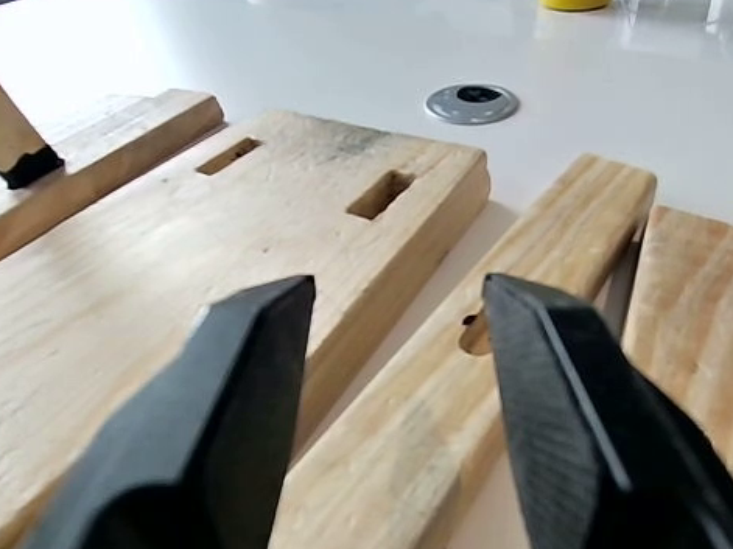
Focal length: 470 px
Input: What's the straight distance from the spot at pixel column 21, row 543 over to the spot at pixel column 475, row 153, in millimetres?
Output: 196 millimetres.
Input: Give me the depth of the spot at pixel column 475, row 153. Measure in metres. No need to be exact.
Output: 0.21 metres.
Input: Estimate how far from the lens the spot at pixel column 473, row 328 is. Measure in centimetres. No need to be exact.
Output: 14 centimetres.
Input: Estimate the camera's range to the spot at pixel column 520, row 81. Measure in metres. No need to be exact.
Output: 0.33 metres.
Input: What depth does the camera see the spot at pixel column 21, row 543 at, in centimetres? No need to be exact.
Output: 11 centimetres.
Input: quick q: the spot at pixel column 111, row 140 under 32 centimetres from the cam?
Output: Yes.
